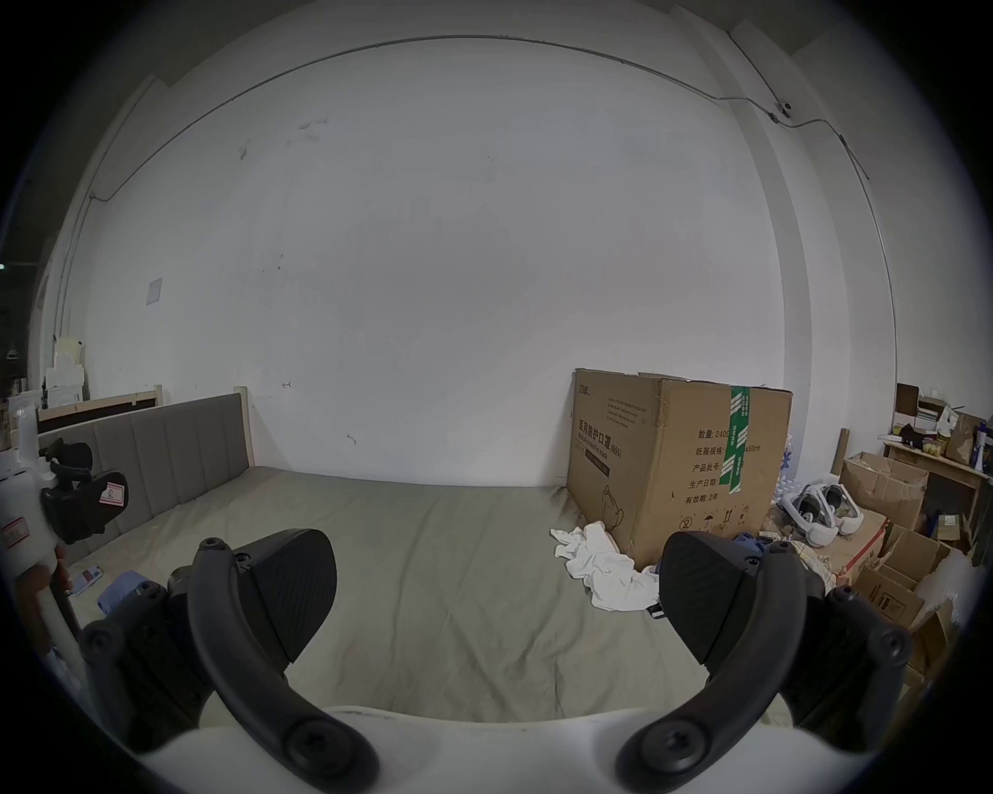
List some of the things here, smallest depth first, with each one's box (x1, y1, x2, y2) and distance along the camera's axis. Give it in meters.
large brown cardboard box: [567, 370, 792, 570]; 0.577 m
white cloth: [550, 522, 658, 611]; 0.640 m

